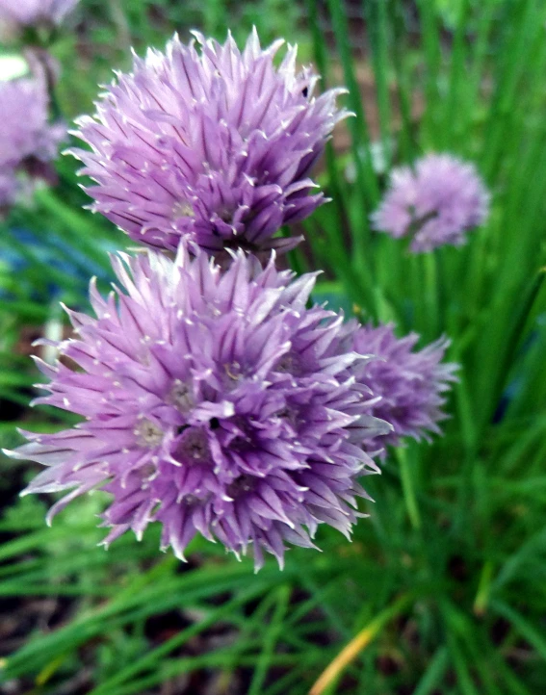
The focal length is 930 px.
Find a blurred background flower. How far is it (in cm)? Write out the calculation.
Position in the image: (433, 202)
Endpoints: (373, 222), (483, 186)
Size in pixels = √((483 − 373)² + (222 − 186)²) = 116 px
Real size ≈ 3.3 cm
Depth = focal length × real size ÷ size in pixels = 930 × 3.3 ÷ 116 = 26.5 cm
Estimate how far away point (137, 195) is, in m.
0.174
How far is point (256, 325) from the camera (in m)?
0.164
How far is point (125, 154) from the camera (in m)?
0.173
